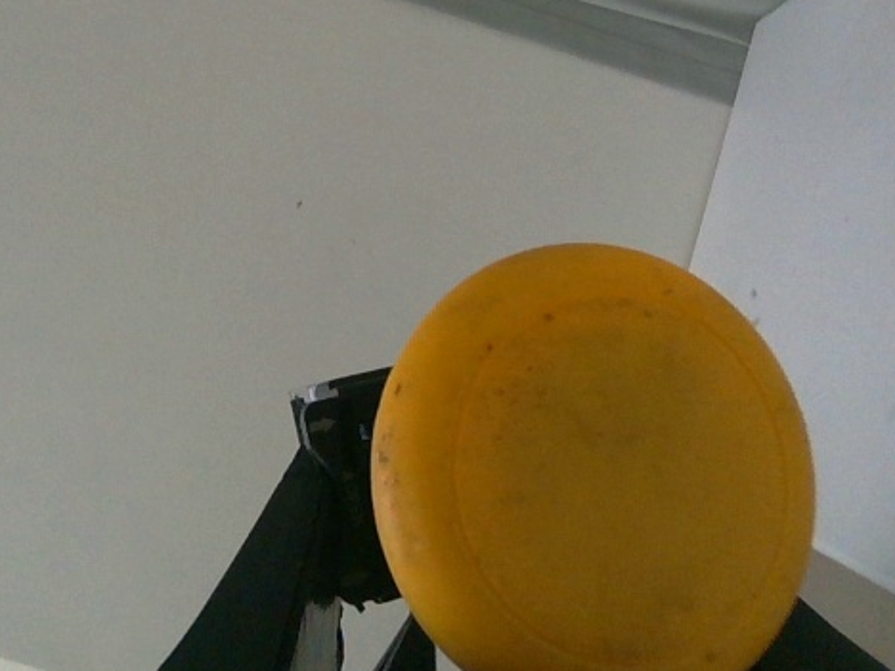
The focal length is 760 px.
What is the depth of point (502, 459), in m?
0.064
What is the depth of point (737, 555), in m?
0.063
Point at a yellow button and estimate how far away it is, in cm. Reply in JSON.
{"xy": [593, 467], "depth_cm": 6.4}
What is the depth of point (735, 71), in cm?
80.9
